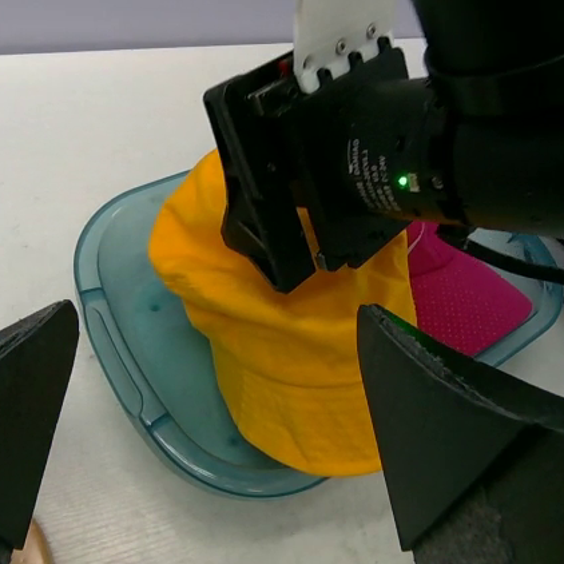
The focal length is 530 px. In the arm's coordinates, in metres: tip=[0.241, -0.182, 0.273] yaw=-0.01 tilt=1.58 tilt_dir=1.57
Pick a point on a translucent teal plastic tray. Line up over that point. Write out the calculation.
Translucent teal plastic tray: at (154, 358)
Spot straight below the gripper: (164, 522)
Gap right in the image ≈ -0.020 m
Gap up in the image ≈ 0.117 m
Image right, in the arm's axes = (cos(yaw), sin(yaw)) = (cos(-0.01), sin(-0.01)) = (1.000, -0.010)
Image up, in the arm's axes = (-sin(yaw), cos(yaw)) = (0.010, 1.000)
Move = gap right · image right + gap up · image up = -0.020 · (1.000, -0.010) + 0.117 · (0.010, 1.000) = (-0.019, 0.117) m
Target = tip + move = (0.241, -0.182) + (-0.019, 0.117) = (0.222, -0.065) m
Length of the move = √((-0.019)² + 0.117²) = 0.119 m
Lined up to begin with (within 0.02 m)? 0.119 ≥ 0.02, so no
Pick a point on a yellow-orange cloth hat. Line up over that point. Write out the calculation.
Yellow-orange cloth hat: at (285, 349)
Spot straight below the gripper: (164, 522)
Gap right in the image ≈ 0.052 m
Gap up in the image ≈ 0.064 m
Image right, in the arm's axes = (cos(yaw), sin(yaw)) = (cos(-0.01), sin(-0.01)) = (1.000, -0.010)
Image up, in the arm's axes = (-sin(yaw), cos(yaw)) = (0.010, 1.000)
Move = gap right · image right + gap up · image up = 0.052 · (1.000, -0.010) + 0.064 · (0.010, 1.000) = (0.053, 0.063) m
Target = tip + move = (0.241, -0.182) + (0.053, 0.063) = (0.294, -0.119) m
Length of the move = √(0.053² + 0.063²) = 0.082 m
Lined up to begin with (within 0.02 m)? 0.082 ≥ 0.02, so no
